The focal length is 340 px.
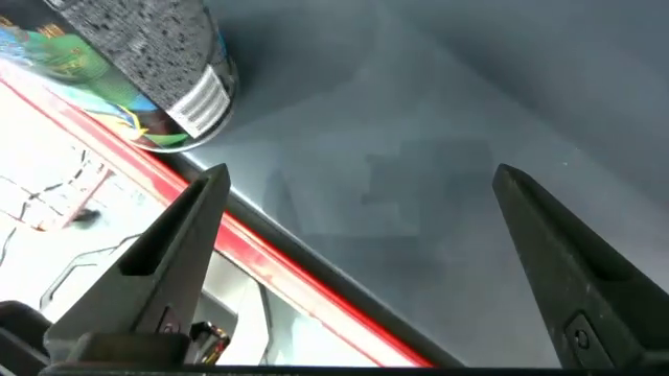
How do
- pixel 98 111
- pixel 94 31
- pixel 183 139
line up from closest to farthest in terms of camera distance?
pixel 94 31 < pixel 98 111 < pixel 183 139

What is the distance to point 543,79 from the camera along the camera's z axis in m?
0.205

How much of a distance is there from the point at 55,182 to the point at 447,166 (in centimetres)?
123.6

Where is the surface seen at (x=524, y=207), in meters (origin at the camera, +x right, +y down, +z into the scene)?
(0.058, 0.005, 0.106)

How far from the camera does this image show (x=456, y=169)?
18.8cm

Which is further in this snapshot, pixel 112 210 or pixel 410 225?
pixel 112 210

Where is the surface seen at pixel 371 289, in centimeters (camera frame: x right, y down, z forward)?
(1.7, 4.9, 17.2)

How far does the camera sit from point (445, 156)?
18.9 cm

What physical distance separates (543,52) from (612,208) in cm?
9.9

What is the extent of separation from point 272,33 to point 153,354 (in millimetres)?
173

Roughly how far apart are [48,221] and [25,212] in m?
0.073

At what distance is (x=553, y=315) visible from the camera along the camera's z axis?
0.093 meters

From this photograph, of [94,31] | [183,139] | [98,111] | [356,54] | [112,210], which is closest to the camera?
[94,31]

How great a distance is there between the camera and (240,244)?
171 millimetres

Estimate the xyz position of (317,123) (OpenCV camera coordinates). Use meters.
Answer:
(-0.010, -0.036, 0.184)

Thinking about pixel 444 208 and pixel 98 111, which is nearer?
pixel 98 111

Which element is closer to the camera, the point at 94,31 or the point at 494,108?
the point at 94,31

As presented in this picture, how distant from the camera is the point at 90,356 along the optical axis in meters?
0.062

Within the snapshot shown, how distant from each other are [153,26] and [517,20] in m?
0.205

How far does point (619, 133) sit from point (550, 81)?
0.050 meters

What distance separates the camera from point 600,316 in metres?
0.075

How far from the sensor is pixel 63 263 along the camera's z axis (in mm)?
942

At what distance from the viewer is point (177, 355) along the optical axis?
6.4cm
